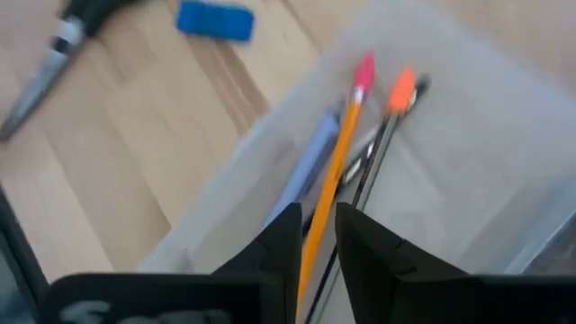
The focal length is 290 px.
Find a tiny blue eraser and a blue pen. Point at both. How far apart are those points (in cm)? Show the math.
Tiny blue eraser: pixel (214, 21), depth: about 18.5 cm
Blue pen: pixel (306, 166), depth: about 16.7 cm
Gap across the image: about 10.9 cm
Depth gap = 18.5 - 16.7 = 1.8 cm
Straight-line distance = sqrt(gap across the image^2 + depth gap^2) = sqrt(10.9^2 + 1.8^2) = 11.0 cm
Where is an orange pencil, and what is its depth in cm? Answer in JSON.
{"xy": [335, 180], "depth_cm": 16.2}
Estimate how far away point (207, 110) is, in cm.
18.7
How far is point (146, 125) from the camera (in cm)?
19.0
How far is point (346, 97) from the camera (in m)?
0.178
